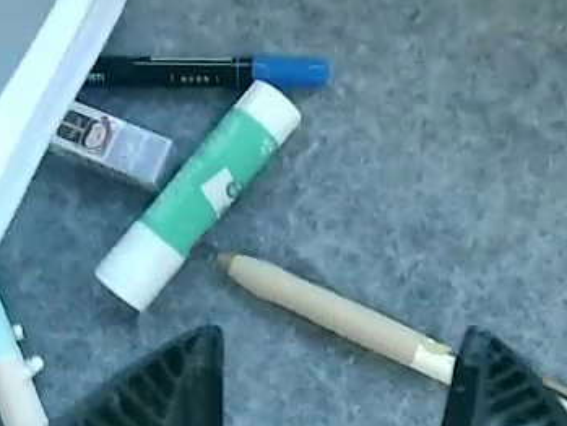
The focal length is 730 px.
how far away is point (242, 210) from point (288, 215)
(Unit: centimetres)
1.5 cm
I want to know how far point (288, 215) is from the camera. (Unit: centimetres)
24.5 cm, roughly.
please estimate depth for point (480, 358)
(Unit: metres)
Somewhere near 0.118 m.
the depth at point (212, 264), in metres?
0.242 m, roughly.
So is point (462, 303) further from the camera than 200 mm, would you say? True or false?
True
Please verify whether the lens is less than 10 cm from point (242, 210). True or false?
False
